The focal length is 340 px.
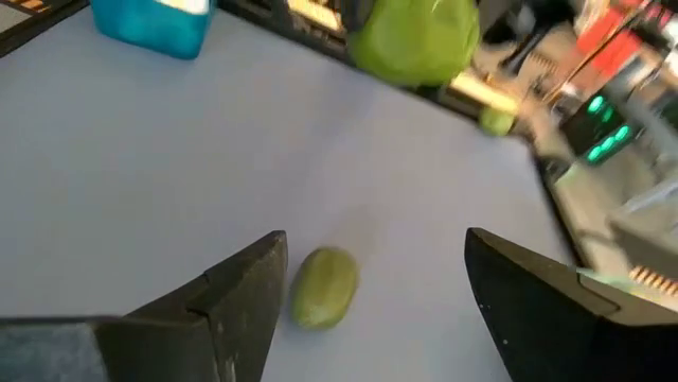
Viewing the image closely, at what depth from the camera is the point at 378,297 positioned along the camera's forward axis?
1.072 ft

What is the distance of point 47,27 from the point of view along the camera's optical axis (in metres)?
0.363

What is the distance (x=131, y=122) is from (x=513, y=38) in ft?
1.099

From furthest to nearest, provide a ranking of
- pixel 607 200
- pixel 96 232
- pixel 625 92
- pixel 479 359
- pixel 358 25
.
pixel 625 92
pixel 607 200
pixel 479 359
pixel 96 232
pixel 358 25

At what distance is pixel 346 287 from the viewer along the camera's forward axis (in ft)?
0.875

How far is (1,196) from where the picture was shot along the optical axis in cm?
24.8

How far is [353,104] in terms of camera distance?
511mm

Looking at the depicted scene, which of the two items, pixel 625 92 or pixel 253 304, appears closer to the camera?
pixel 253 304

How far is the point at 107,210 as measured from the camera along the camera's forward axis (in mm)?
273

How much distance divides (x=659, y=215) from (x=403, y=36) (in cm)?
430.5

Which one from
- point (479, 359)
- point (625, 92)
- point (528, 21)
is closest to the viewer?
point (528, 21)

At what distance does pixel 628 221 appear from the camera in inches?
114.98

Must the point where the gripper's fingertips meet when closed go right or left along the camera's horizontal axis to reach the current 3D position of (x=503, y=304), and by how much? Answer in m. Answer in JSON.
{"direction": "right", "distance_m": 0.030}

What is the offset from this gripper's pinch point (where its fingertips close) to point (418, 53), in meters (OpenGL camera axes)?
(0.020, 0.072, -0.022)

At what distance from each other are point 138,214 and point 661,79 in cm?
448.2

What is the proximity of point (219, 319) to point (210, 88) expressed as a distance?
0.398m

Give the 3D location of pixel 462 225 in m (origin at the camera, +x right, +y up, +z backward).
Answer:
(0.158, -0.043, -0.443)

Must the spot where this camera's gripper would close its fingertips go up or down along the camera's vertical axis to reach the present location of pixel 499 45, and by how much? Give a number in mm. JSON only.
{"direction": "up", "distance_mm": 110}

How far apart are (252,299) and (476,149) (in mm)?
574

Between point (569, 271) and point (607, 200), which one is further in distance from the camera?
point (607, 200)

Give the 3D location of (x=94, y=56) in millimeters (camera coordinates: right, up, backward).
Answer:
(-264, 145, -365)

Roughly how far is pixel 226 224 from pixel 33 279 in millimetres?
134

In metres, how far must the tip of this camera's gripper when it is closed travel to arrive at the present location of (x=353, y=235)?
0.252

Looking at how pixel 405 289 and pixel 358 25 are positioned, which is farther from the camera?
pixel 405 289

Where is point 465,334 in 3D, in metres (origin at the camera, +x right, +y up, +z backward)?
(0.126, -0.143, -0.342)

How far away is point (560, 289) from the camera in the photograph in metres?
0.066

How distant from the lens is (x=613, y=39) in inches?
149.04
